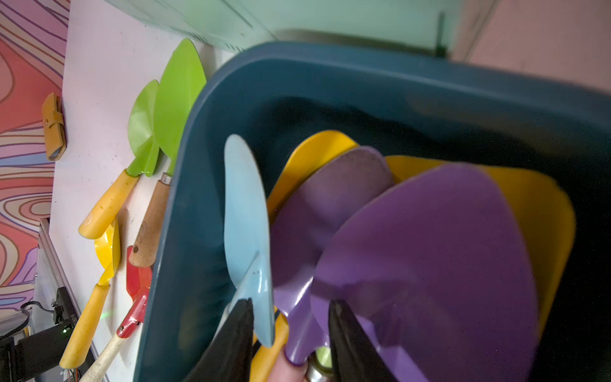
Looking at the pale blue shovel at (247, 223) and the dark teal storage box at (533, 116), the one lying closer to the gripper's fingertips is the pale blue shovel.
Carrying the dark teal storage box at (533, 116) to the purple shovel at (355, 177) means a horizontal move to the left in the frame.
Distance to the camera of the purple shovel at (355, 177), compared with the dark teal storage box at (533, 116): farther.
